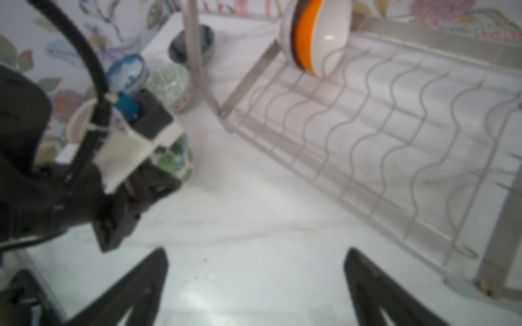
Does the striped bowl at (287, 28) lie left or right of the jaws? Right
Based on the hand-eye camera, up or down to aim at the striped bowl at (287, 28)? Up
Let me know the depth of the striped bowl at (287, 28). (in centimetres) 28.0 centimetres
